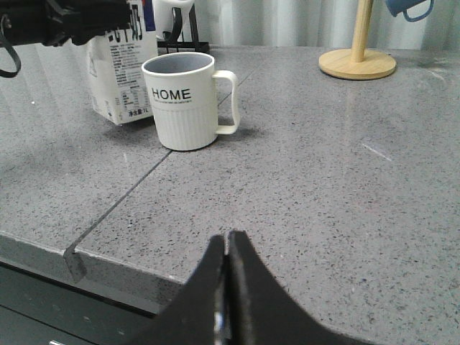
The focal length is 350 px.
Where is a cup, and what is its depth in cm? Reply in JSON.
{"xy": [180, 78], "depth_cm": 36.8}
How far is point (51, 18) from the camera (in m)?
0.36
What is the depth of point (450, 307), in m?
0.23
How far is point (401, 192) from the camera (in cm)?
33.4
